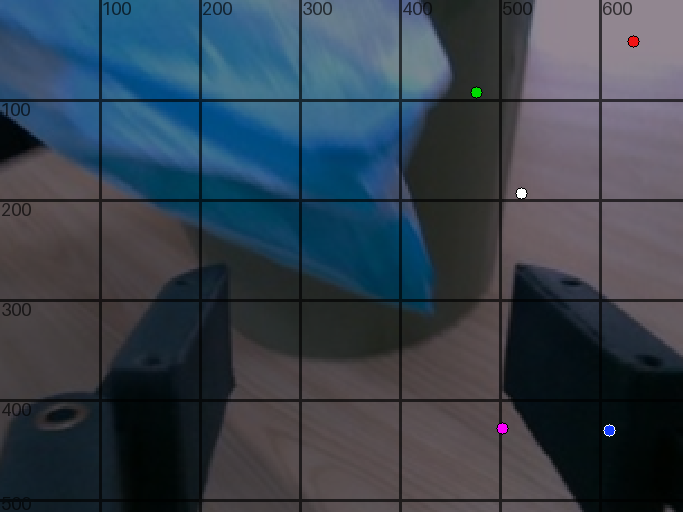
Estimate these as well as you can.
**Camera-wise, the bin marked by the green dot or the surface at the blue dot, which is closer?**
the surface at the blue dot

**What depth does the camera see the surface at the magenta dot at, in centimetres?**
about 23.9 cm

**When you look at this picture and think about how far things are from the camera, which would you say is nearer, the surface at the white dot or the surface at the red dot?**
the surface at the white dot

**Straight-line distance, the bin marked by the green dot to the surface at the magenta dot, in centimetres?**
about 13.4 cm

